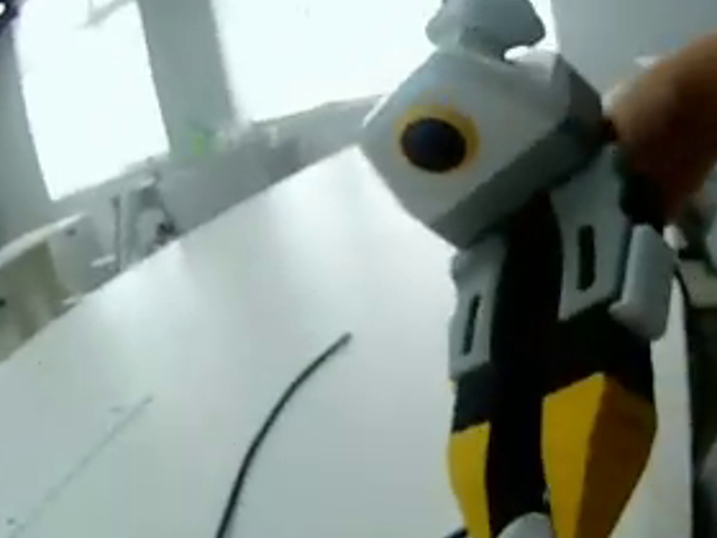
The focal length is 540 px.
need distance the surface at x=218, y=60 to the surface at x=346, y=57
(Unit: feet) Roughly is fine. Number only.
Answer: 2
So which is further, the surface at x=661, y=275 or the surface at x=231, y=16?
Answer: surface at x=231, y=16
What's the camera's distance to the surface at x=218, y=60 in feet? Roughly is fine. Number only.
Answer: 9
